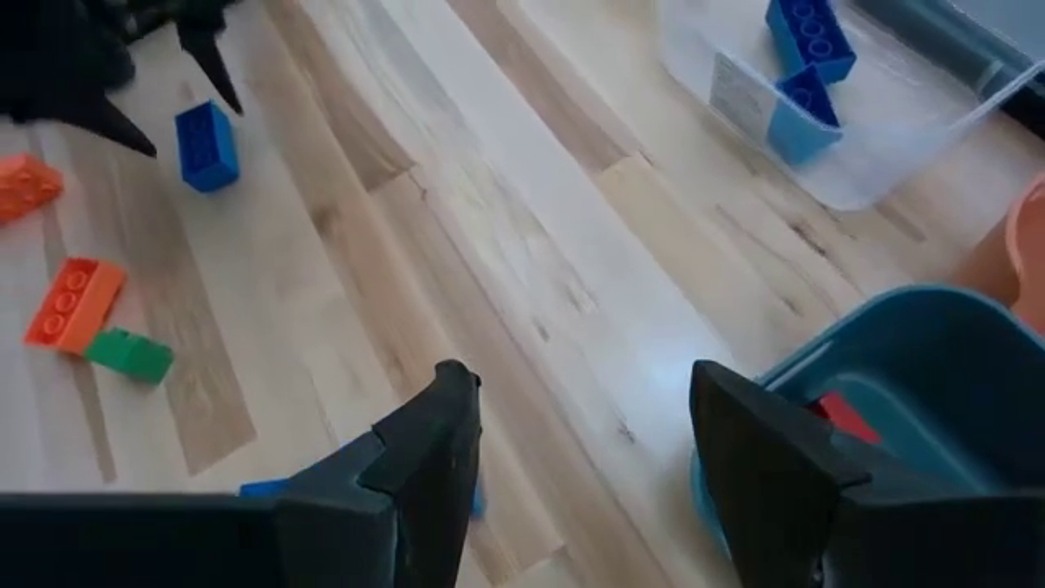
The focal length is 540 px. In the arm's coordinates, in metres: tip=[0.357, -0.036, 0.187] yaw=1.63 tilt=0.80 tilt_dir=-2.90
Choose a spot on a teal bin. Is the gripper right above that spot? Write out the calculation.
Teal bin: at (915, 351)
Spot straight below the gripper: (622, 482)
Gap right in the image ≈ 0.140 m
Gap up in the image ≈ 0.052 m
Image right, in the arm's axes = (cos(yaw), sin(yaw)) = (cos(1.63), sin(1.63)) = (-0.059, 0.998)
Image up, in the arm's axes = (-sin(yaw), cos(yaw)) = (-0.998, -0.059)
Move = gap right * image right + gap up * image up = 0.140 * (-0.059, 0.998) + 0.052 * (-0.998, -0.059) = (-0.060, 0.137) m
Target = tip + move = (0.357, -0.036) + (-0.060, 0.137) = (0.297, 0.101) m
Length of the move = sqrt((-0.060)^2 + 0.137^2) = 0.150 m
Lined up (within 0.02 m)? 0.150 >= 0.02, so no
